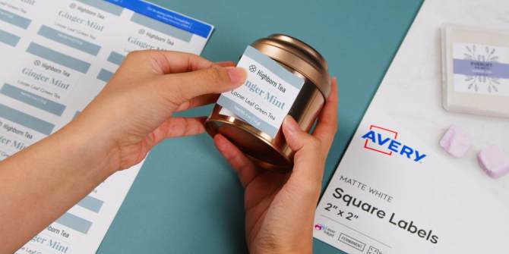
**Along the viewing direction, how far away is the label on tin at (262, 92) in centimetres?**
40.9

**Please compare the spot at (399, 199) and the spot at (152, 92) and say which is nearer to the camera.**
spot at (152, 92)

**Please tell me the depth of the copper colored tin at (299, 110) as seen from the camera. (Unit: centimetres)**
41.9

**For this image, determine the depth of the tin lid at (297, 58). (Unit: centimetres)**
41.4

